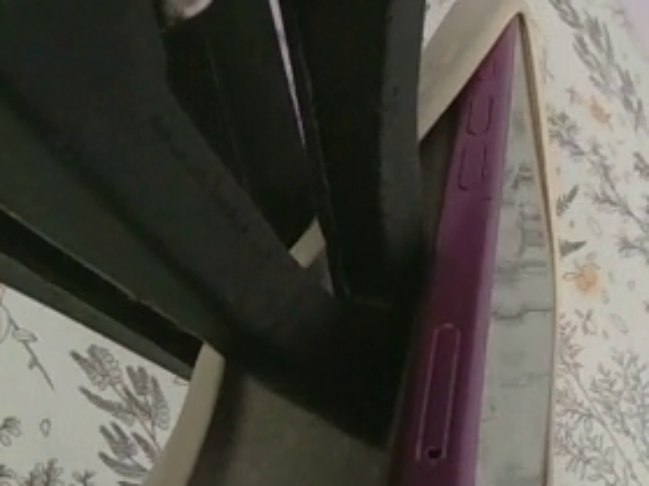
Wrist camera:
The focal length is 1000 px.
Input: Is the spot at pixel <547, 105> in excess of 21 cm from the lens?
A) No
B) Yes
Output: B)
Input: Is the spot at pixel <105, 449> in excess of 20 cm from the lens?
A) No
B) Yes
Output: B)
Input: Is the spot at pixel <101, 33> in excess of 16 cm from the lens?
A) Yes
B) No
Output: B)
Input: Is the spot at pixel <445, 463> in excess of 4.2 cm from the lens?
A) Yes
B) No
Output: A)
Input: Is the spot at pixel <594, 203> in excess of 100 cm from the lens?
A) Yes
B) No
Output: B)
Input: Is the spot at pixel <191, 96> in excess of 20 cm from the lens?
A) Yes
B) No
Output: B)
